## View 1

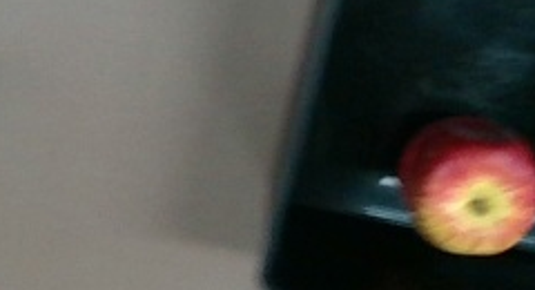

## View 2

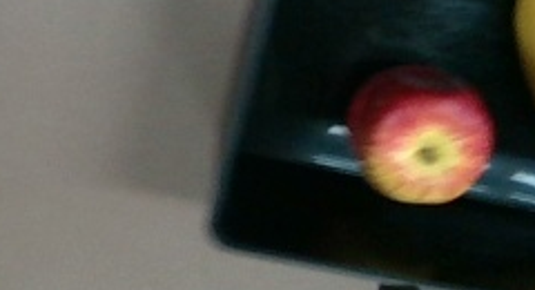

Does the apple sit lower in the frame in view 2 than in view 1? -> no
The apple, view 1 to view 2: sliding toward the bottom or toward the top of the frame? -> toward the top
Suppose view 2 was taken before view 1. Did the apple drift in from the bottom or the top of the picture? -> the top
